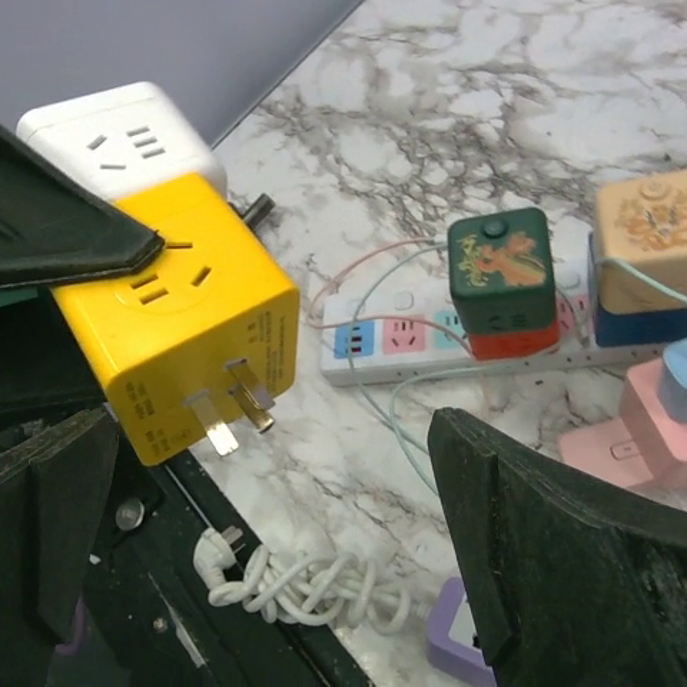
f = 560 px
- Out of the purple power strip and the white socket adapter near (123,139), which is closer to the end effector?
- The white socket adapter
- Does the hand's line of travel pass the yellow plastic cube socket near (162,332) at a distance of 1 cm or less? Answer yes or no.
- No
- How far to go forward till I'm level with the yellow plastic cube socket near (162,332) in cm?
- 1.6 cm
